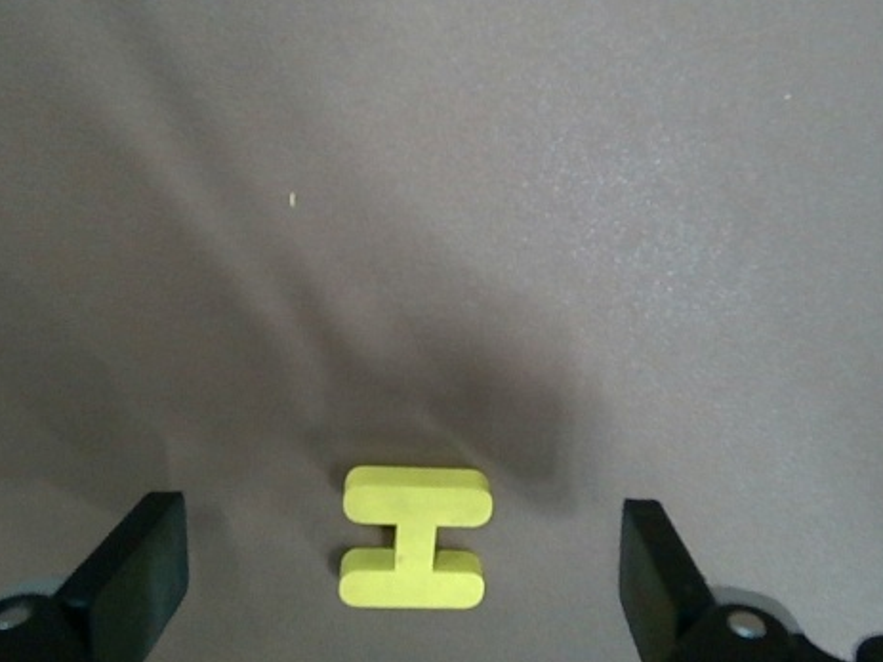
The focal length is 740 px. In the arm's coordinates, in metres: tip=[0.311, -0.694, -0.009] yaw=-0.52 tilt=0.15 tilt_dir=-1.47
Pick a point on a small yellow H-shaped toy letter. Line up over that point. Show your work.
Small yellow H-shaped toy letter: pixel (422, 500)
Going straight down, the gripper lands at: (405, 535)
Gap right in the picture ≈ 0.004 m
Gap up in the picture ≈ 0.014 m
Picture right, in the arm's axes = (cos(yaw), sin(yaw)) = (cos(-0.52), sin(-0.52)) = (0.868, -0.497)
Picture up, in the arm's axes = (-sin(yaw), cos(yaw)) = (0.497, 0.868)
Move = gap right × picture right + gap up × picture up = 0.004 × (0.868, -0.497) + 0.014 × (0.497, 0.868) = (0.010, 0.010) m
New position = tip + move = (0.311, -0.694) + (0.010, 0.010) = (0.321, -0.684) m
Length of the move = √(0.010² + 0.010²) = 0.014 m
Lined up already (within 0.02 m)? 0.014 < 0.02, so yes
